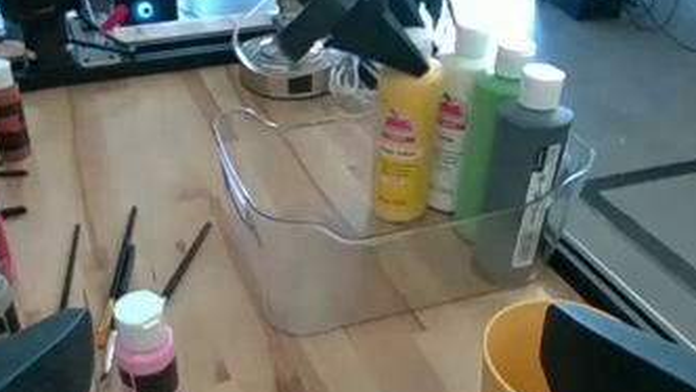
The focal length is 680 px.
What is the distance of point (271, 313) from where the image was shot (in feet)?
1.602

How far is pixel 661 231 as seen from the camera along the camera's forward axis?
2090 millimetres

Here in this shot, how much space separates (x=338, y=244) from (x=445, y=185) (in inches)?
6.28

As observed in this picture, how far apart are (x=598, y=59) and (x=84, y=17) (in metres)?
2.764

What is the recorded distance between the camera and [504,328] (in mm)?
358

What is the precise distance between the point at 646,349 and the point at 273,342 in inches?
15.82

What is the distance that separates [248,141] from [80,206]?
19.2 centimetres

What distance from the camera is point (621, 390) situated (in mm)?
91

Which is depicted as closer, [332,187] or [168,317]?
[168,317]

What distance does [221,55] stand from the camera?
885mm

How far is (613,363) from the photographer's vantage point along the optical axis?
0.306ft

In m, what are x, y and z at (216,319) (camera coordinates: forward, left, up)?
(0.490, 0.097, -0.091)

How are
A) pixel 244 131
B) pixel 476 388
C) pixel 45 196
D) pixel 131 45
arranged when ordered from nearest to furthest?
pixel 476 388, pixel 45 196, pixel 244 131, pixel 131 45

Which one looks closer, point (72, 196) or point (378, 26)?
point (378, 26)

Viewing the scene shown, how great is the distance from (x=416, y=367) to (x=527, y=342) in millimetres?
114

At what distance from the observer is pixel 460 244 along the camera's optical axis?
0.496 metres

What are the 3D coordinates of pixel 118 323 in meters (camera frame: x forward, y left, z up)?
(0.347, 0.122, -0.068)

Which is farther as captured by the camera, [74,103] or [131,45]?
[131,45]

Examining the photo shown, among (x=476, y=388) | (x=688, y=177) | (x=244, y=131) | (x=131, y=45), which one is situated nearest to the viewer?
(x=476, y=388)

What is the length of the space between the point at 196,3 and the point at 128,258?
9.851 ft

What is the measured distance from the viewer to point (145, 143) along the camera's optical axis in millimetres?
703

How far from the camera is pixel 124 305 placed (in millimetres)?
355

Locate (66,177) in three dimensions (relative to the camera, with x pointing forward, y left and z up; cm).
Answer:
(64.0, 27.6, 1.9)
